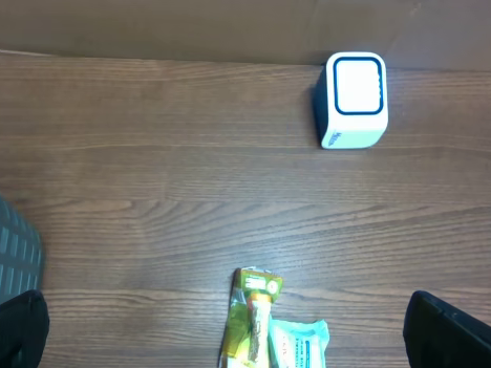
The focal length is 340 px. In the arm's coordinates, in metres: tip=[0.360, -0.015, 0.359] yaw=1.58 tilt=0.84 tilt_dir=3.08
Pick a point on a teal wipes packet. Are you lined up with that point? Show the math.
Teal wipes packet: at (297, 340)
Where the gripper would land if it went straight down: (198, 322)
Offset right in the image ≈ 0.119 m
Offset up in the image ≈ -0.019 m
Image right, in the arm's axes = (cos(yaw), sin(yaw)) = (cos(1.58), sin(1.58)) = (-0.009, 1.000)
Image up, in the arm's axes = (-sin(yaw), cos(yaw)) = (-1.000, -0.009)
Move = offset right * image right + offset up * image up = 0.119 * (-0.009, 1.000) + (-0.019) * (-1.000, -0.009) = (0.018, 0.119) m
New position = tip + move = (0.360, -0.015) + (0.018, 0.119) = (0.378, 0.104) m
Distance to move = sqrt(0.018^2 + 0.119^2) = 0.120 m
Lined up (within 0.02 m)? 0.120 >= 0.02, so no
